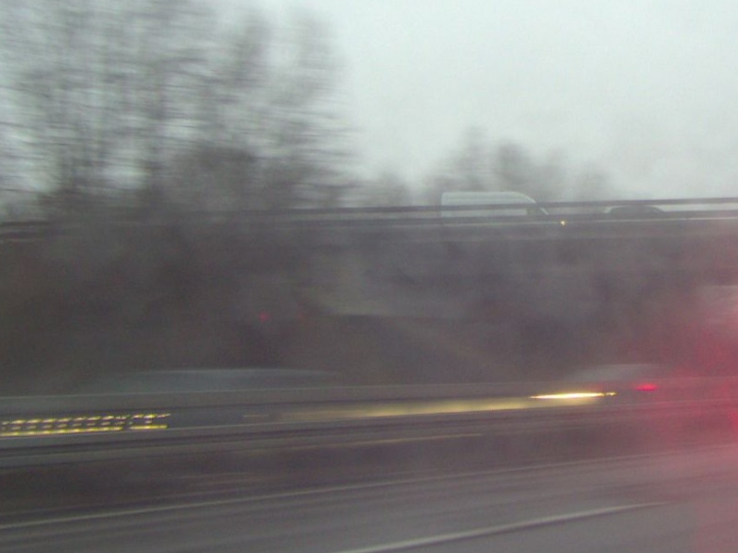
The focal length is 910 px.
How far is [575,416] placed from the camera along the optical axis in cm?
1520

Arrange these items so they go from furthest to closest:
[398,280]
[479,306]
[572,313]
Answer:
[572,313] > [479,306] > [398,280]

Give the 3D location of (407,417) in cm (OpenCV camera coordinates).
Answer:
(57, 192, 1292)

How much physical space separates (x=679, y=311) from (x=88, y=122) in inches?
1415

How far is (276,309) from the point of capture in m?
32.0

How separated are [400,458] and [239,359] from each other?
20780 millimetres

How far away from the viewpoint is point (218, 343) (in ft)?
98.7

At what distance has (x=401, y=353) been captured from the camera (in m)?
37.1

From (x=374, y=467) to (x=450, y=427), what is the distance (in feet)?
4.99

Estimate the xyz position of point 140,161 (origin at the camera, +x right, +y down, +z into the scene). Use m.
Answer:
(-8.81, -4.27, 37.61)

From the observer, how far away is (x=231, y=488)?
10841 mm

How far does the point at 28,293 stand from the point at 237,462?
1837 cm

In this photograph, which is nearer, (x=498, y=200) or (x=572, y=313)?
(x=498, y=200)

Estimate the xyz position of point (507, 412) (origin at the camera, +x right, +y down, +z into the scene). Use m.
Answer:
(2.15, 2.03, 13.98)

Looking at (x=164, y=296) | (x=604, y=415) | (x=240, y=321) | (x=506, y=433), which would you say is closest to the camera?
(x=506, y=433)

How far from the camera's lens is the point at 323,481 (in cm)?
1158

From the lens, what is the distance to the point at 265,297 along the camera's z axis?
3279 cm

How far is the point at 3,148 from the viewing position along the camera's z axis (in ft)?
117

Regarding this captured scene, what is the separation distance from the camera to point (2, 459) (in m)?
10.0

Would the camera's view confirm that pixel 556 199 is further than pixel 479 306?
No

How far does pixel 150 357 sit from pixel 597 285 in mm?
27066

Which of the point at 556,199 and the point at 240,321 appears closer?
the point at 240,321

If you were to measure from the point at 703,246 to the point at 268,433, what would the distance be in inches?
1205
